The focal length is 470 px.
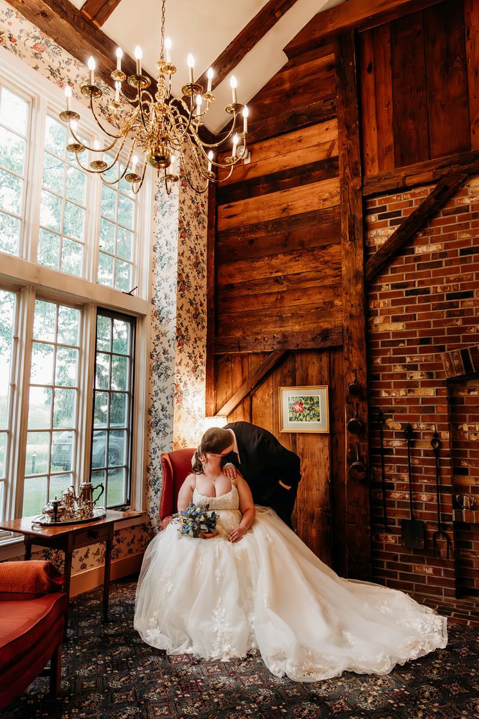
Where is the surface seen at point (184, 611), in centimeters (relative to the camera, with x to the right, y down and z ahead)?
(-34, 155, 287)

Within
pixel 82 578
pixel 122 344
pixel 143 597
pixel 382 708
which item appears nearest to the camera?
pixel 382 708

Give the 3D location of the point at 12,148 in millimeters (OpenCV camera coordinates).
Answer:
(-1751, -1631, 3611)

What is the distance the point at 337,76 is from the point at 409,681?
4.93 m

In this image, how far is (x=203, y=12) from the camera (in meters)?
4.30

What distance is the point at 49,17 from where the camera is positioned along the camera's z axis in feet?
12.0

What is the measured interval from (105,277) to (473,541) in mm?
3893

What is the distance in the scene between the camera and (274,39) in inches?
189

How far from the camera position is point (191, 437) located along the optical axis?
4840mm

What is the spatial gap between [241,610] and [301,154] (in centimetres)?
423

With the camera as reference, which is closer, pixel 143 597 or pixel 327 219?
pixel 143 597

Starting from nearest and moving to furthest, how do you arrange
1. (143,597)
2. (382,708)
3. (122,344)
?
(382,708) → (143,597) → (122,344)

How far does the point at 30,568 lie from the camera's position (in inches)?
99.5

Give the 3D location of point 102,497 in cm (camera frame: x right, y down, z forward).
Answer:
(-124, 124, 423)

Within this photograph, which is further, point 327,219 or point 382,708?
point 327,219

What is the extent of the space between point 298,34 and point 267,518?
4754mm

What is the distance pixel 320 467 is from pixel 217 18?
4361 millimetres

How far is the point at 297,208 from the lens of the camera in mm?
4852

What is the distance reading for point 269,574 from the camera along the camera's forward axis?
2863mm

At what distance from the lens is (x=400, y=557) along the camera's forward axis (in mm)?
3924

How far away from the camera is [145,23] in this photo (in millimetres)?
4148

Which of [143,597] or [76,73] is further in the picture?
[76,73]

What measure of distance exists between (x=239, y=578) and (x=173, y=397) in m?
2.05
